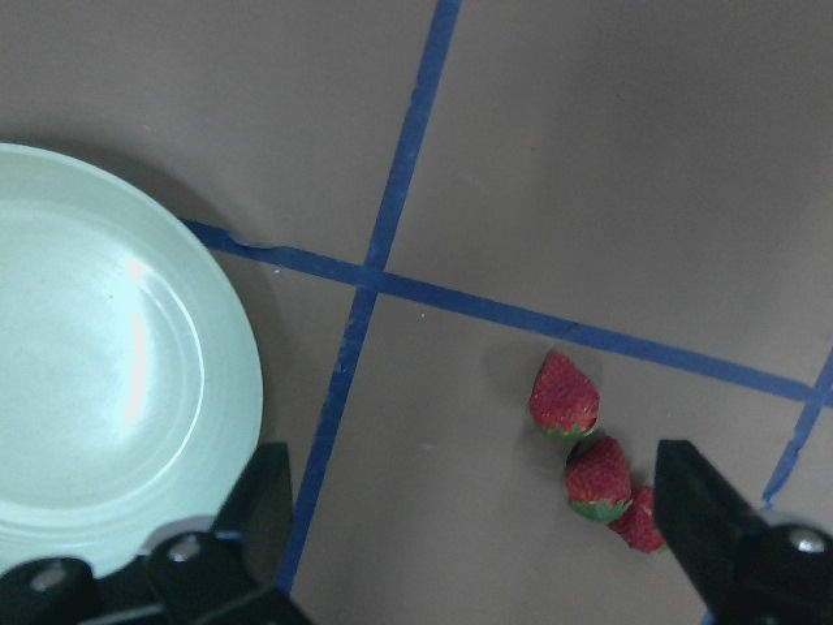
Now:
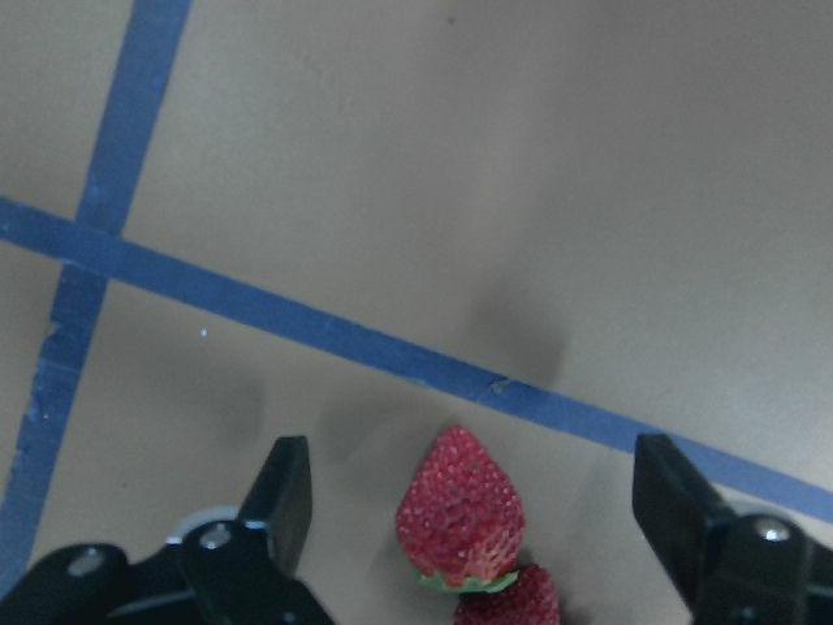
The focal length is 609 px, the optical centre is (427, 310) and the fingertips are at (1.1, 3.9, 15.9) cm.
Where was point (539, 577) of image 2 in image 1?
[611, 441]
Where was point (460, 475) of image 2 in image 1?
[562, 374]
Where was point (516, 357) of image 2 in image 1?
[583, 312]
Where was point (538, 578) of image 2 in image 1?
[610, 441]
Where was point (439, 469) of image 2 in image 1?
[550, 373]
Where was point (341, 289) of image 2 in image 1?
[489, 285]
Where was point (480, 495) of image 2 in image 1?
[573, 382]
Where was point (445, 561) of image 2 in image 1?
[561, 416]
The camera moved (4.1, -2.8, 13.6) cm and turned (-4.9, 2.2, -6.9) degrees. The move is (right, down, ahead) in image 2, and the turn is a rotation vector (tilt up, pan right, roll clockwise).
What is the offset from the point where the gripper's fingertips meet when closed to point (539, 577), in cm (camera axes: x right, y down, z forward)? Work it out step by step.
Match in image 1: (611, 441)
Lens distortion: small
Without the rotation = (611, 441) rotated by (4.9, -2.2, 6.9) degrees = (570, 406)
Shift in y = 406 - 577 = -171 px
Pixels from centre = 406 - 310 = 96 px
Depth = (focal length · move down - pixels from centre · move ahead) / shift = (609 · (-2.8) - 96 · 13.6) / (-171) = (-1705.2 - 1305.6) / (-171) = -3010.8 / (-171) = 17.6 cm
Right of the camera = (x - centre x) · depth / focal length = (539 - 427) · 17.6 / 609 = 3.2 cm
Down from the camera = (y - centre y) · depth / focal length = (577 - 310) · 17.6 / 609 = 7.7 cm
From the fingertips = (right, down, depth) - fingertips = (3.2, 7.7, 17.6) - (1.1, 3.9, 15.9) = (2.1, 3.8, 1.7) cm
Between the fingers? no
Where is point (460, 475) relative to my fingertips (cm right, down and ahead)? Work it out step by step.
Match in image 1: (562, 374)
Lens distortion: small
Without the rotation = (562, 374) rotated by (4.9, -2.2, 6.9) degrees = (532, 336)
Shift in y = 336 - 475 = -139 px
Pixels from centre = 336 - 310 = 26 px
Depth = (focal length · move down - pixels from centre · move ahead) / shift = (609 · (-2.8) - 26 · 13.6) / (-139) = (-1705.2 - 353.6) / (-139) = -2058.8 / (-139) = 14.8 cm
Right of the camera = (x - centre x) · depth / focal length = (460 - 427) · 14.8 / 609 = 0.8 cm
Down from the camera = (y - centre y) · depth / focal length = (475 - 310) · 14.8 / 609 = 4.0 cm
From the fingertips = (right, down, depth) - fingertips = (0.8, 4.0, 14.8) - (1.1, 3.9, 15.9) = (-0.3, 0.1, -1.1) cm
Between the fingers? yes
